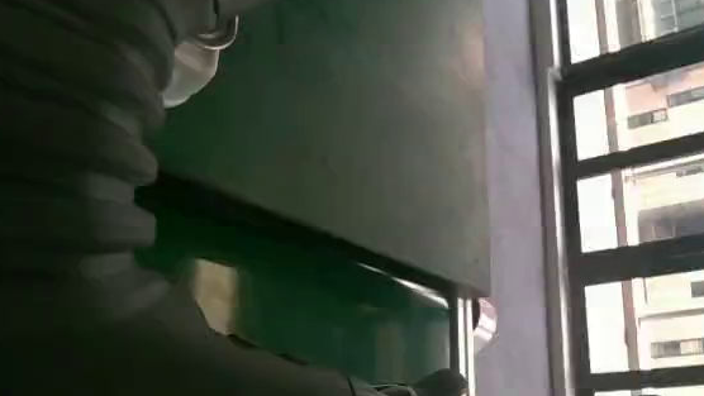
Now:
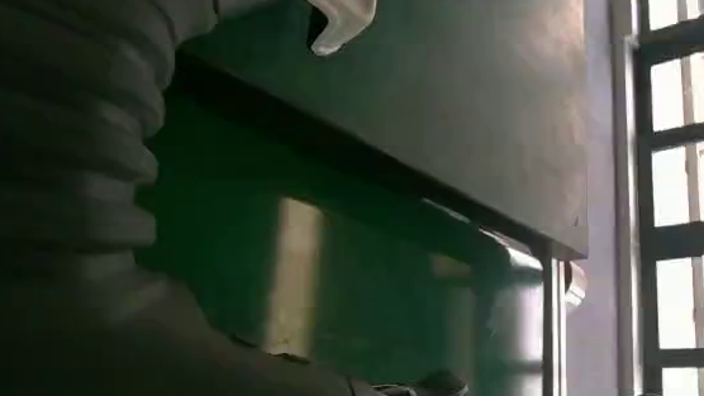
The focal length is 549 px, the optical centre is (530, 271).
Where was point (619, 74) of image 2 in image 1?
[543, 104]
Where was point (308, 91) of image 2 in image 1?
[162, 147]
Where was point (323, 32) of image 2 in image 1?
[167, 89]
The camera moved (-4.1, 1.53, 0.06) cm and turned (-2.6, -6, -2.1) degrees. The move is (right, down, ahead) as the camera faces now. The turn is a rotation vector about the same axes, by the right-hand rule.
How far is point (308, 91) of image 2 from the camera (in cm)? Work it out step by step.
Same point in image 1: (162, 147)
Lens distortion: small
Corrected for the turn = (162, 147) rotated by (2.6, 6, 2.1) degrees = (241, 117)
Parallax in x = 241 − 308 = -67 px
Pixels from centre = 241 − 530 = -289 px
Depth = (focal length × move right − pixels from centre × move ahead) ÷ parallax = (549 × (-4.1) − (-289) × 0.06) ÷ (-67) = (-2250.9 − (-17.34)) ÷ (-67) = -2233.56 ÷ (-67) = 33.3 cm
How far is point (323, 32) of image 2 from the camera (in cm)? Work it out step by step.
Same point in image 1: (167, 89)
Lens distortion: small
Corrected for the turn = (167, 89) rotated by (2.6, 6, 2.1) degrees = (246, 61)
Parallax in x = 246 − 323 = -77 px
Pixels from centre = 246 − 530 = -284 px
Depth = (focal length × move right − pixels from centre × move ahead) ÷ parallax = (549 × (-4.1) − (-284) × 0.06) ÷ (-77) = (-2250.9 − (-17.04)) ÷ (-77) = -2233.86 ÷ (-77) = 29.0 cm
